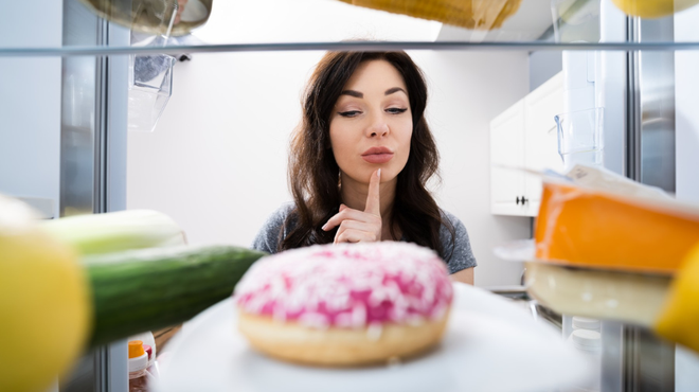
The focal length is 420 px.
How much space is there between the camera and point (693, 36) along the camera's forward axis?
0.50 meters

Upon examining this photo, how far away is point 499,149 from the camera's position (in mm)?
3432

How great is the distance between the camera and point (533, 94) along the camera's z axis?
2797 millimetres

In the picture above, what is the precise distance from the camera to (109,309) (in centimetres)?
22

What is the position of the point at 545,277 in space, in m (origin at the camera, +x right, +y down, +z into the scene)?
(0.13, 0.05, 0.27)

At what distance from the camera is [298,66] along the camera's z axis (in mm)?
3650

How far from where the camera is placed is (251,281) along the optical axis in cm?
26

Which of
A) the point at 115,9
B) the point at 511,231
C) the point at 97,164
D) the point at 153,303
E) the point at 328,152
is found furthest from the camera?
the point at 511,231

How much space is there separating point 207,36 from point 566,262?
1.12 feet

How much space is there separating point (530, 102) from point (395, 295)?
2.97 metres

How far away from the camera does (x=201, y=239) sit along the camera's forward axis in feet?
11.7

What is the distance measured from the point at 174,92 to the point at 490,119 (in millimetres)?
2745

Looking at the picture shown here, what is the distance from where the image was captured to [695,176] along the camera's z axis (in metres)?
0.50

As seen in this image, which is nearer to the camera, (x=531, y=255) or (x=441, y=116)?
(x=531, y=255)

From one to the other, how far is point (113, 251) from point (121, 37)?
0.33m

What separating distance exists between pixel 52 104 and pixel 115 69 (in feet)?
0.32

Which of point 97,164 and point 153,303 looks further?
point 97,164

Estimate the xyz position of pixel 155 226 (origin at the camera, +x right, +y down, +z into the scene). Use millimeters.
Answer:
(-150, 23, 323)

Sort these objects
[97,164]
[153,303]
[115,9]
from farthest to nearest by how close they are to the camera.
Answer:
[97,164]
[115,9]
[153,303]

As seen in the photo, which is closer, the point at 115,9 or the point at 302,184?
the point at 115,9

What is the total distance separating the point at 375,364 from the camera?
23 centimetres

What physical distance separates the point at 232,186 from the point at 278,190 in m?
0.39

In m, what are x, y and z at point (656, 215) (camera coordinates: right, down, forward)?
(0.17, 0.01, 0.23)
